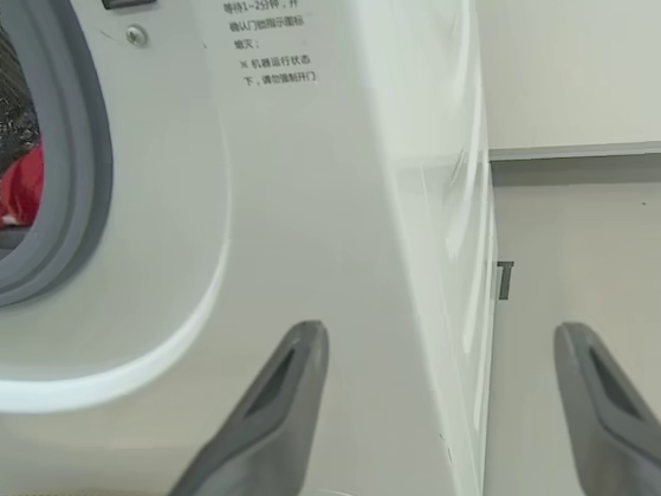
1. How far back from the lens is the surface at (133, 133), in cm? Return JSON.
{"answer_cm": 29.8}
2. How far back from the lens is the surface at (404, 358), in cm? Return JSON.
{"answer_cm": 31.8}
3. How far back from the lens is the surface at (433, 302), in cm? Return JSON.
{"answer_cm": 32.3}
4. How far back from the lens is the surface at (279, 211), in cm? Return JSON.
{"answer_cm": 27.9}
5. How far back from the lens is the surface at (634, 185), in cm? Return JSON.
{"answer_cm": 90.0}
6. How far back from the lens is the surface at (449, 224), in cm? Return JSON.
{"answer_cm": 40.3}
